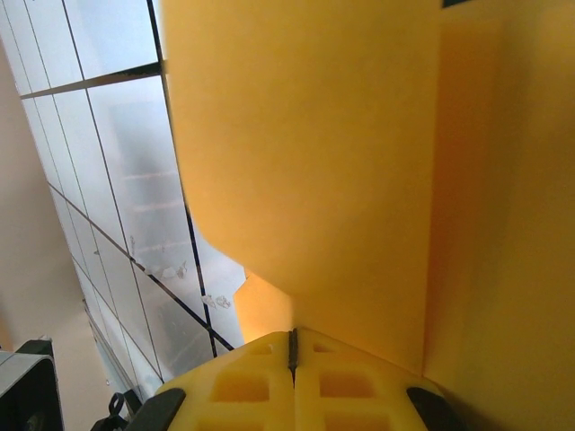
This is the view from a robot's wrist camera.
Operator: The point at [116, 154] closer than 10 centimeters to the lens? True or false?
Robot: false
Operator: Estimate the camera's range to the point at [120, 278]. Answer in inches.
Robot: approximately 10 inches
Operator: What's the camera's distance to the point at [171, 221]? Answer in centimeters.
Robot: approximately 14 centimeters
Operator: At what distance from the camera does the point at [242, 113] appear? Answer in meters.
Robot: approximately 0.09 meters
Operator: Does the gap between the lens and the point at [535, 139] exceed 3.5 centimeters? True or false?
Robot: true
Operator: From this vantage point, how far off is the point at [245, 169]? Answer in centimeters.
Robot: approximately 9 centimeters
